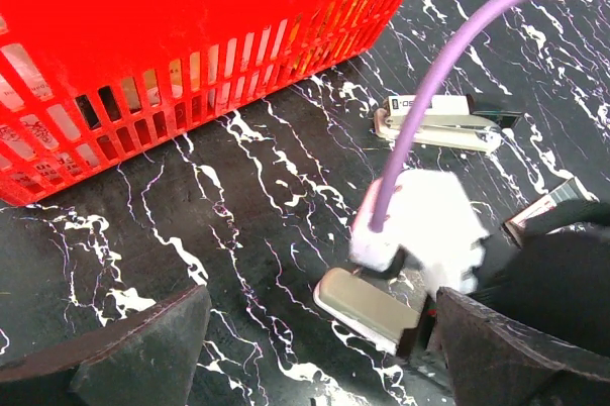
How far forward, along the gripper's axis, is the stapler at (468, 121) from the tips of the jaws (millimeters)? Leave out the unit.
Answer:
278
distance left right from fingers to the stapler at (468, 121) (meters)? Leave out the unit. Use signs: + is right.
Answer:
0.148
